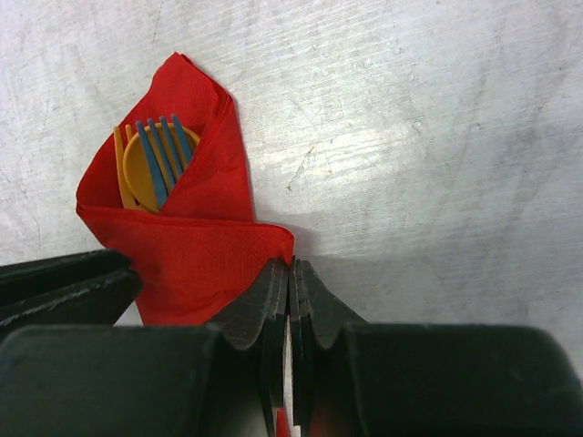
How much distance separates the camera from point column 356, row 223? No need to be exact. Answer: approx. 15 centimetres
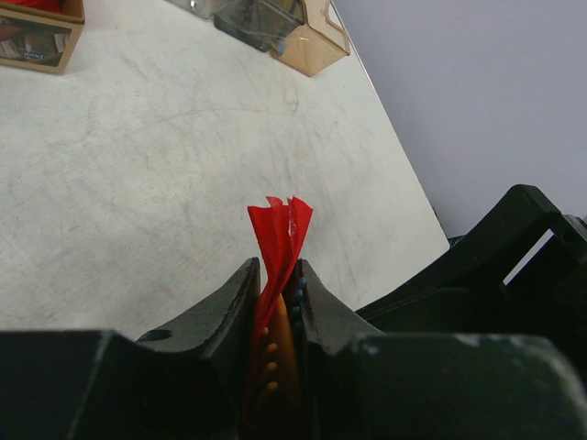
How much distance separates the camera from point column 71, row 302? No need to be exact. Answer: approx. 24 centimetres
